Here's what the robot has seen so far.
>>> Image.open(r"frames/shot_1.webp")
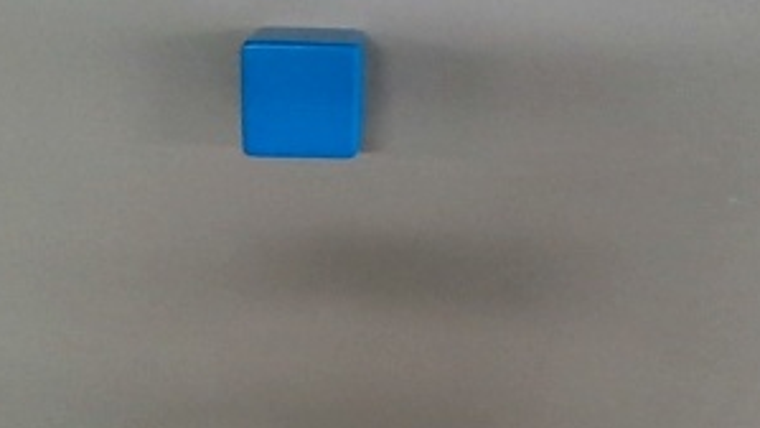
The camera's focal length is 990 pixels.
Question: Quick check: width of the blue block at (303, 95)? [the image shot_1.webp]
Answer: 2.1 inches

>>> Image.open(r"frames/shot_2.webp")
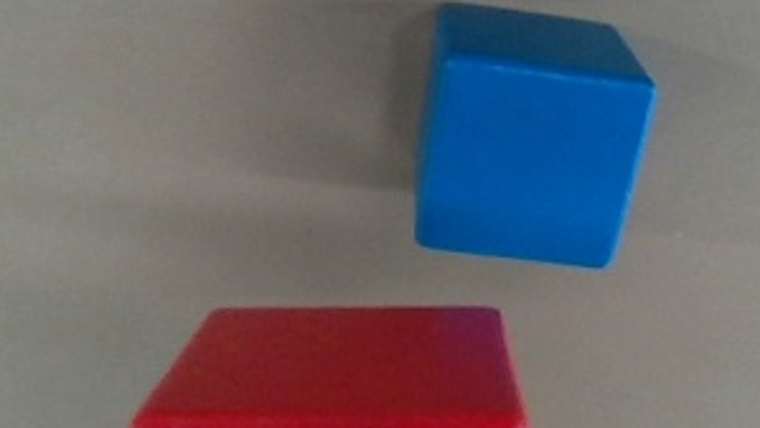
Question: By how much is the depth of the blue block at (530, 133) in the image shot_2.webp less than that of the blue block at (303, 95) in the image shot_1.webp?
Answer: 7.4 inches

